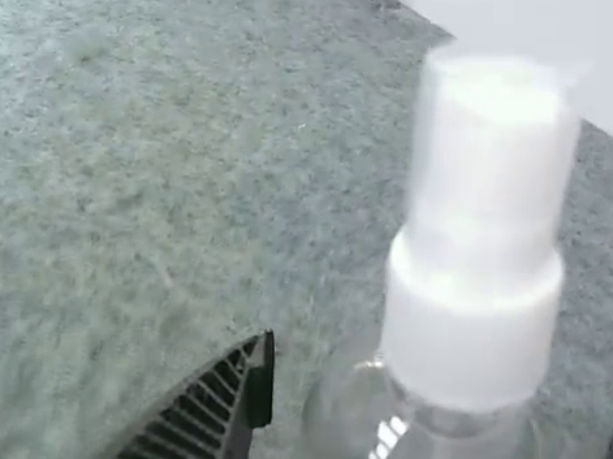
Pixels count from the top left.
1. Tell me: pixel 555,433 or pixel 244,66, which is nearer the camera?
Pixel 555,433.
2. So which is further, pixel 598,254 or pixel 484,16?
Pixel 484,16.
3. Who is nearer to the camera, pixel 8,109 or pixel 1,249?
Pixel 1,249.
4. How far away from the viewer does pixel 323,272 sit? Roughly is fine. Spell it out.
Nine inches.
5. What's the spatial distance between pixel 555,433 and pixel 244,66? Roughly is fine. Spell it out.
Nine inches.
